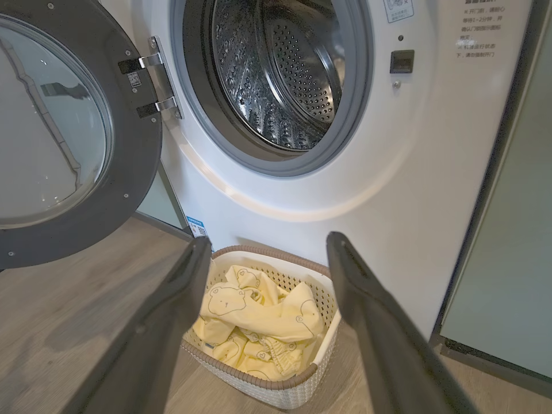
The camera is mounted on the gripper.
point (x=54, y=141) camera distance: 45.8 cm
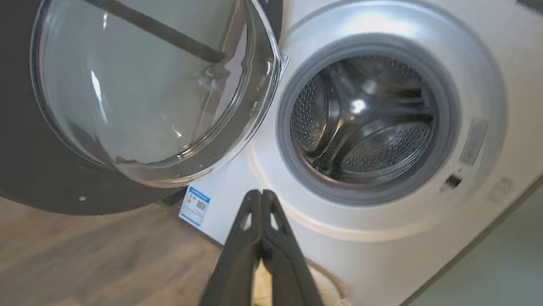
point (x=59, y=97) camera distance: 25.4 cm
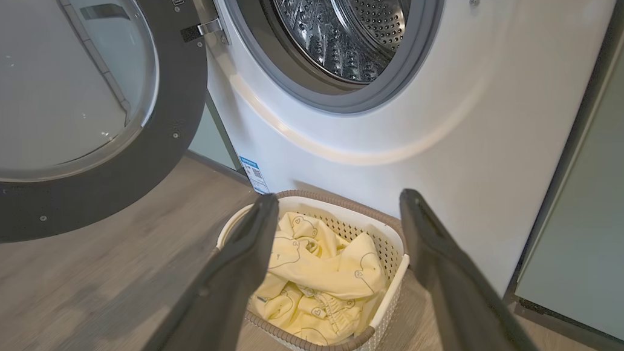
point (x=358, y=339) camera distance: 35.3 cm
